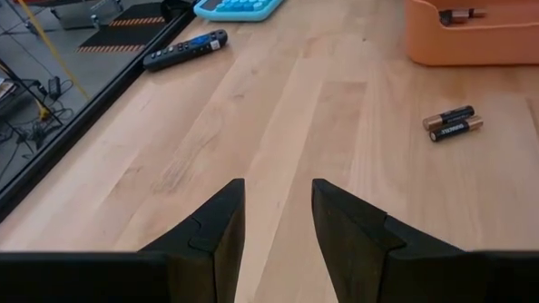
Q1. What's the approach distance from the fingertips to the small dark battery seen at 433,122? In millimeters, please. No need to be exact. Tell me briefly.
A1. 156 mm more.

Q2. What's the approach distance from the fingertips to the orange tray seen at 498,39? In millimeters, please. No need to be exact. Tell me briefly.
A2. 196 mm more.

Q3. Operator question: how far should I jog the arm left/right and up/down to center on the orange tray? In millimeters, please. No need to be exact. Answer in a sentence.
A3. Jog 219 mm to the right and 53 mm up.

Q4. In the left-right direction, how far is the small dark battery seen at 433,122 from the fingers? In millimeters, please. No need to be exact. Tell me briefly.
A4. Approximately 148 mm to the right.

